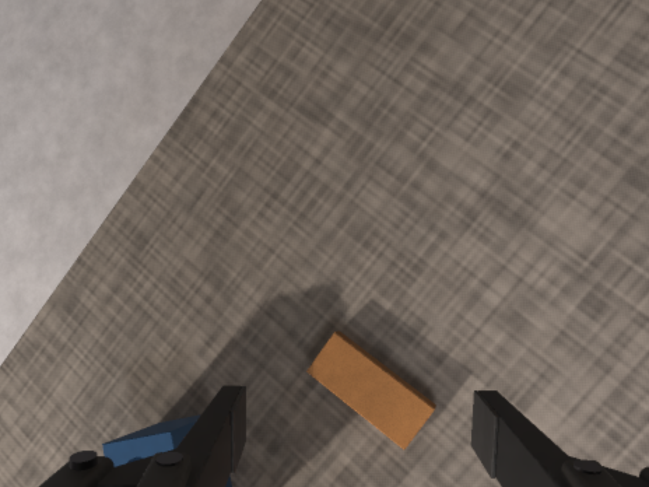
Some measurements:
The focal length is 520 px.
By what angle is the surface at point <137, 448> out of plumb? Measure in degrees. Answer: 90
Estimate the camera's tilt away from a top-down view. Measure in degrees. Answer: 16
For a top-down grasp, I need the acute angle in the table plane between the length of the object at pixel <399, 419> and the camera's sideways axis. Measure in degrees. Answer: 36
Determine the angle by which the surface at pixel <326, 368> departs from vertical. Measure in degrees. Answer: 90
